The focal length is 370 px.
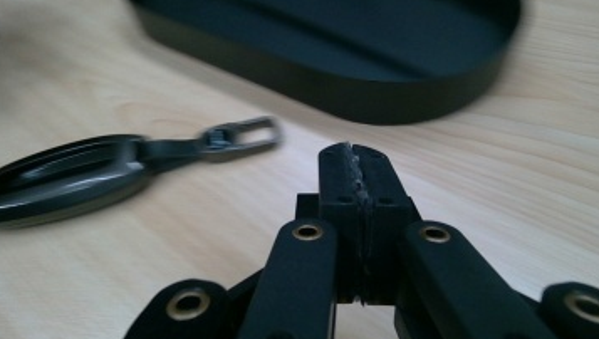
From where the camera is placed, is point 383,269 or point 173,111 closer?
point 383,269

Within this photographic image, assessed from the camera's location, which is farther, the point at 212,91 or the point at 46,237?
the point at 212,91

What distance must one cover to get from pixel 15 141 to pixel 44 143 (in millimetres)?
20

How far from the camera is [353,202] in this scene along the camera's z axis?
3.12 inches

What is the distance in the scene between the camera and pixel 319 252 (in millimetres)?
67

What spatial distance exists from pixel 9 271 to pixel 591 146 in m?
0.28

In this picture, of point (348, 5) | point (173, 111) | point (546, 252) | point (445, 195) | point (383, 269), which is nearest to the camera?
point (383, 269)

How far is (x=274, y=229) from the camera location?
0.17 m

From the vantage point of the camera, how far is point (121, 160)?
0.601ft

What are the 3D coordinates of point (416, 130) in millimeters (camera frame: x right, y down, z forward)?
(62, -21, 189)

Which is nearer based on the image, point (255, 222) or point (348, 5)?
point (255, 222)

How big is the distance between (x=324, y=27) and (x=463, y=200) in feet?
0.52

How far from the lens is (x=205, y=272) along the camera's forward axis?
157 millimetres

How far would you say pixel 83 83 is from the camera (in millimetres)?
252

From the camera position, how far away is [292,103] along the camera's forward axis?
21.3 cm

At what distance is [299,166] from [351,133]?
0.03 metres

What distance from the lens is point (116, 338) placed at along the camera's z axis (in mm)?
145

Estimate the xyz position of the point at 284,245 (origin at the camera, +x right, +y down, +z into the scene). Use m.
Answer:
(-0.003, 0.014, 0.069)

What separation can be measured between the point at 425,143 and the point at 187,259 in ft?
0.41

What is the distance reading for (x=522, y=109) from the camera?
7.38 inches

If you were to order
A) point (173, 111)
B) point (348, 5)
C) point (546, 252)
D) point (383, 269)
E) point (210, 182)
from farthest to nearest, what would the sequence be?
point (348, 5) > point (173, 111) > point (210, 182) > point (546, 252) > point (383, 269)

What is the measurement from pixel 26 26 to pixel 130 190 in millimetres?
233

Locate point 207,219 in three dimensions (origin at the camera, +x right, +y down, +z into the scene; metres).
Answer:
(-0.043, 0.023, 0.173)
